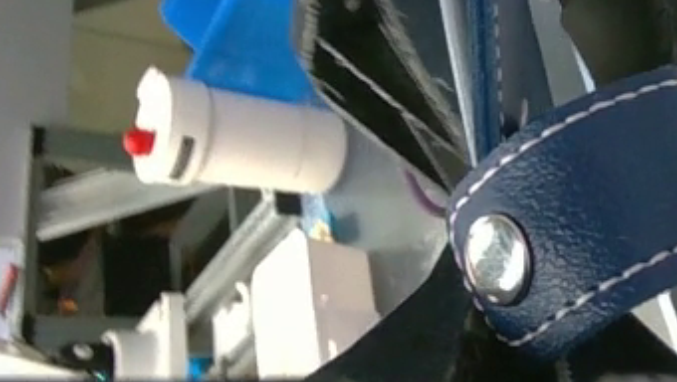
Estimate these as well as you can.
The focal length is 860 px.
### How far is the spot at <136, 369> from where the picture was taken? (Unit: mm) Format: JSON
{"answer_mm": 1006}

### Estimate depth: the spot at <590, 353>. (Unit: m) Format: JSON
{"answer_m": 0.083}

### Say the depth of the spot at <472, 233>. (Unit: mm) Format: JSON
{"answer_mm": 97}

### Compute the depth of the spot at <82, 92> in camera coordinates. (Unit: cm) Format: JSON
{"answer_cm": 258.4}

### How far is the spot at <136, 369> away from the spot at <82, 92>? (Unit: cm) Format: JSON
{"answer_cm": 171.6}

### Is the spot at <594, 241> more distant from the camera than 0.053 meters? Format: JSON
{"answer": true}

